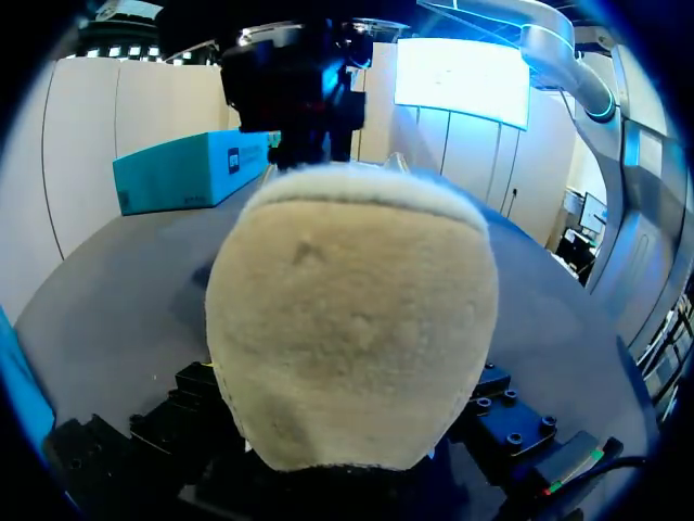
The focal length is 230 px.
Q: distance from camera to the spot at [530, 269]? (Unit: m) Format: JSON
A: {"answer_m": 0.26}
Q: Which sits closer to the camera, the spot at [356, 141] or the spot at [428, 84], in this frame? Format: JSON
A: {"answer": "spot at [428, 84]"}
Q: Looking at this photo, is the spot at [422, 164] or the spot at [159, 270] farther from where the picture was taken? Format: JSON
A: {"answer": "spot at [422, 164]"}
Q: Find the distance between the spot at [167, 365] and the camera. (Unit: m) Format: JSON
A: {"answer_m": 0.11}
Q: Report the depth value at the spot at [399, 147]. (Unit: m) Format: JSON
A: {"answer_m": 1.92}
